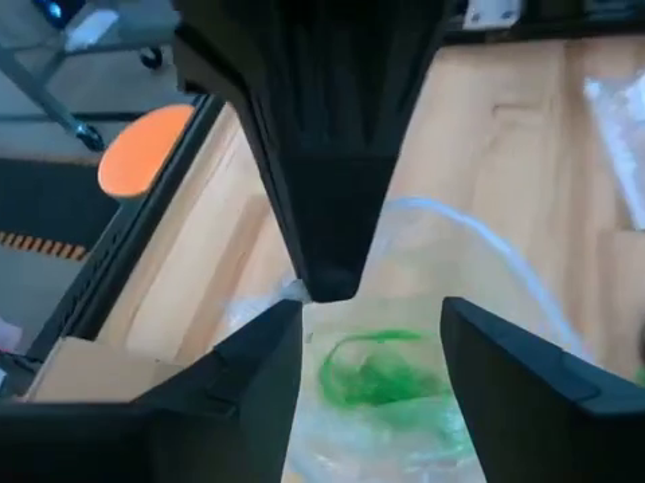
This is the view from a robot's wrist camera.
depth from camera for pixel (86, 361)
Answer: It's 13.2 inches away.
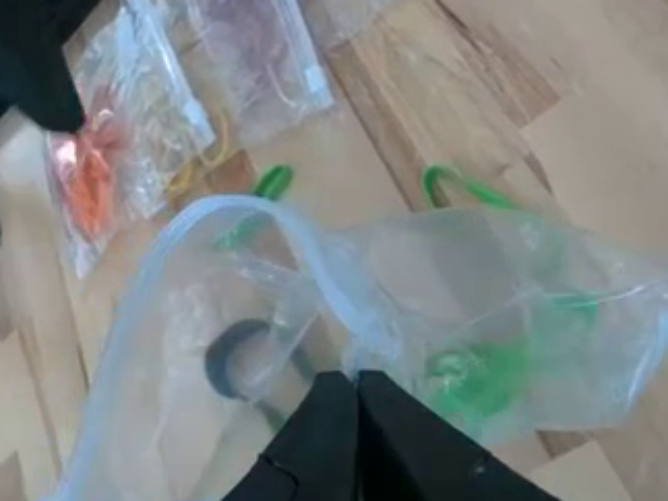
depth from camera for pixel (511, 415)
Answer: It's 11.3 inches away.
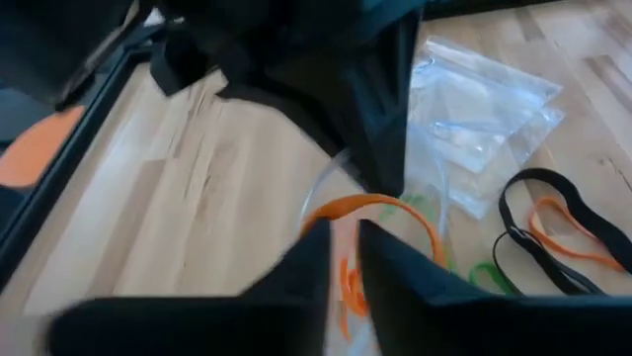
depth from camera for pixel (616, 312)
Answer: It's 1.4 inches away.
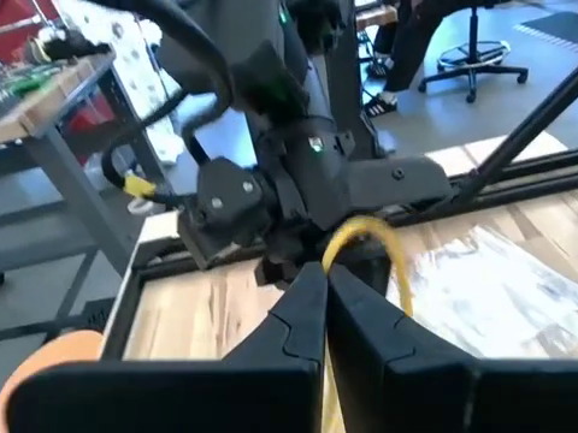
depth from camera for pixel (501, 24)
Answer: It's 136.2 inches away.
